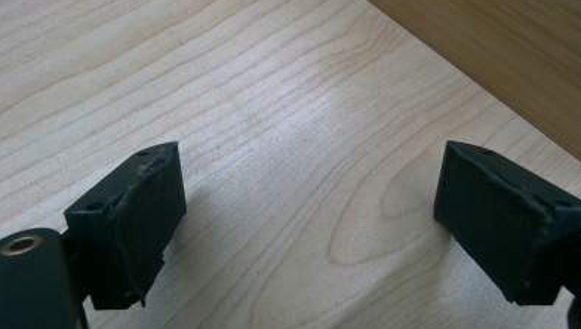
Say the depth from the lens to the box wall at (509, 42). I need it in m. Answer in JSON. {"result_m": 0.104}
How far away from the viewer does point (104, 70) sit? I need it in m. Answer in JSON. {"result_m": 0.122}
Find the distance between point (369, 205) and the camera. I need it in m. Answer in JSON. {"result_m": 0.101}
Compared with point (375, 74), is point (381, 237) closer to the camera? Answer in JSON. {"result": true}
